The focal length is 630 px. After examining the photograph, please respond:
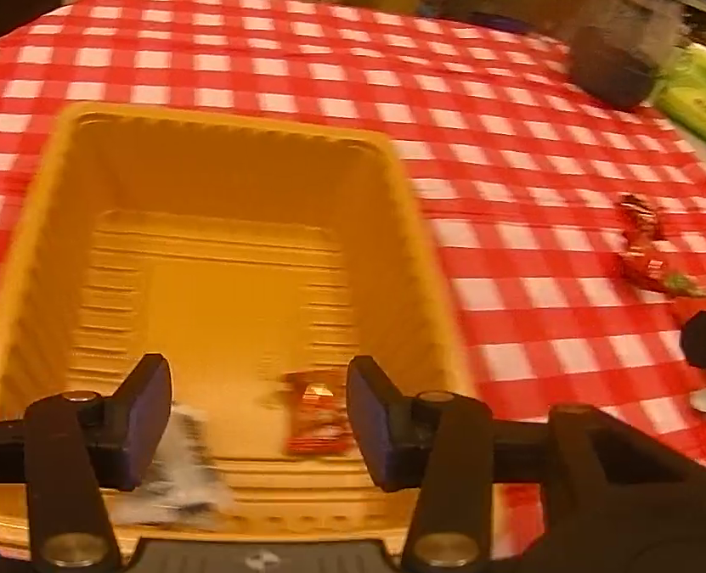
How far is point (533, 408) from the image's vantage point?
37.1 centimetres

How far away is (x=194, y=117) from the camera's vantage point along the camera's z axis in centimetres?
37.3

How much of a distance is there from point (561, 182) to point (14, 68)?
0.504 meters

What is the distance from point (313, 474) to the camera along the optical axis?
308mm

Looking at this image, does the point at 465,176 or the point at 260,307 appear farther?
the point at 465,176

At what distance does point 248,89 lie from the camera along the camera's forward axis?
532 millimetres

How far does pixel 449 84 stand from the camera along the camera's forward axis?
2.071 ft

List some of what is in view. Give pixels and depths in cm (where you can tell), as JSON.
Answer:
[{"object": "red-and-white checked tablecloth", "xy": [279, 52], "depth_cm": 58.7}, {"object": "silver-black packet", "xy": [185, 468]}, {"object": "red snack packet", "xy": [317, 417], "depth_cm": 32.6}]

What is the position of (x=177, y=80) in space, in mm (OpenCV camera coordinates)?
(-152, -180, 517)

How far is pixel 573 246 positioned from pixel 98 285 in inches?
14.13

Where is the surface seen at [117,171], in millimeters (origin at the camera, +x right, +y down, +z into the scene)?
(-148, -71, 375)

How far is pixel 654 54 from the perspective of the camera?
0.668m

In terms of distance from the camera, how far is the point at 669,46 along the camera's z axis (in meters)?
0.663

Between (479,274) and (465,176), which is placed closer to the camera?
(479,274)

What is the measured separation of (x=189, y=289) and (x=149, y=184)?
0.077 meters

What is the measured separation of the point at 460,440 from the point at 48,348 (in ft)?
0.816

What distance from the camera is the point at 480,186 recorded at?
20.32 inches

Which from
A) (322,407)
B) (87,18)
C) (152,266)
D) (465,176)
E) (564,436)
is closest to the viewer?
(564,436)
